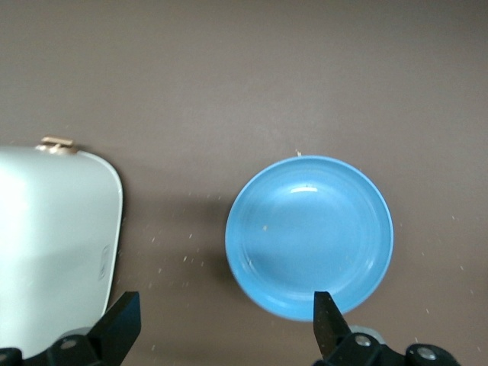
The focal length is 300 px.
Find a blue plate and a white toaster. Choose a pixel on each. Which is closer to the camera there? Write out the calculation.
Blue plate: pixel (309, 236), depth ≈ 36.7 cm
White toaster: pixel (54, 245), depth ≈ 23.8 cm
Comparison: 23.8 < 36.7
Closer to the camera: white toaster
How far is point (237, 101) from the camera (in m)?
0.361
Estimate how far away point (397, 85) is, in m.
0.360
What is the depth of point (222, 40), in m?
0.356
